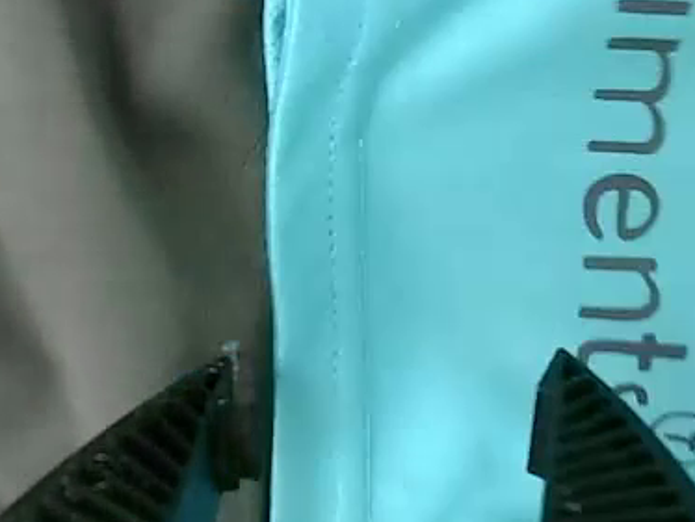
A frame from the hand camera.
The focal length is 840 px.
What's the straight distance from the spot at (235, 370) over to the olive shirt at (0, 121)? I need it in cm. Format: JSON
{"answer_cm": 6.2}
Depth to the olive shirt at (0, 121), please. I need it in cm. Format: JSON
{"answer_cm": 14.4}
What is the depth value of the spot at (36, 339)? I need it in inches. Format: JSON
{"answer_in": 5.9}
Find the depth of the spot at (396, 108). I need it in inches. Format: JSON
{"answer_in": 5.7}
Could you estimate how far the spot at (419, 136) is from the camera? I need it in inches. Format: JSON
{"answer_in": 5.7}
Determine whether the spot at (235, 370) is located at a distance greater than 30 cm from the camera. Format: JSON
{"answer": false}
